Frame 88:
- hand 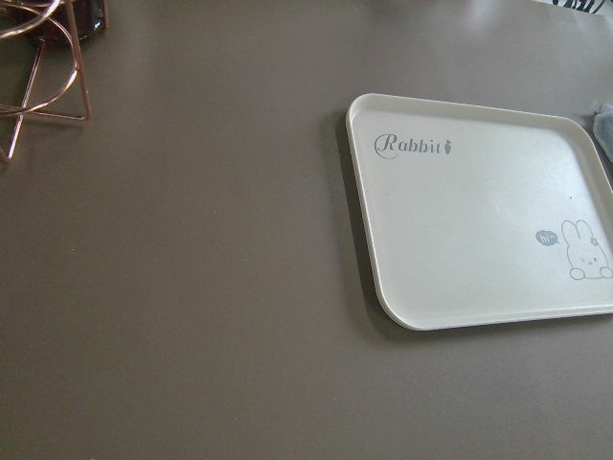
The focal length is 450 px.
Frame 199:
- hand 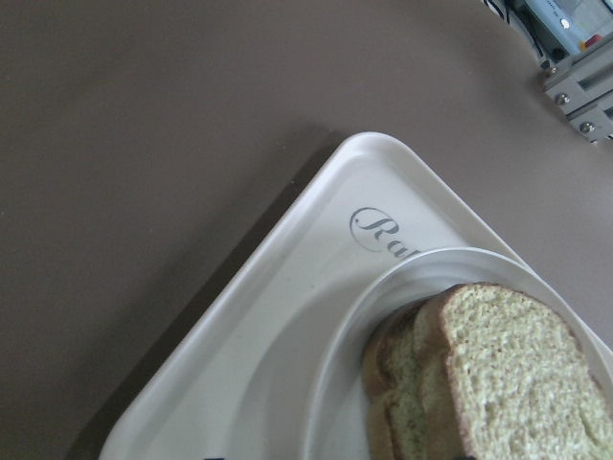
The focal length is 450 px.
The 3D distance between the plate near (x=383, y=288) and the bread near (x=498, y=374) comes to 0.062 m.
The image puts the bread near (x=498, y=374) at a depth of 0.179 m.
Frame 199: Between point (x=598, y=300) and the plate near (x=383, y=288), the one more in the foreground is the plate near (x=383, y=288).
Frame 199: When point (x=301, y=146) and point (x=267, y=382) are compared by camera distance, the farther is point (x=301, y=146).
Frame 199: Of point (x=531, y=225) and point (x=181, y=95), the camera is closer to point (x=181, y=95).
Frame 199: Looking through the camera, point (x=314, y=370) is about 0.198 m away.
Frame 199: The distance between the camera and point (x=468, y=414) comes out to 0.162 m.
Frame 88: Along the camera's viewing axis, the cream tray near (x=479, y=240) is 0.409 m out.
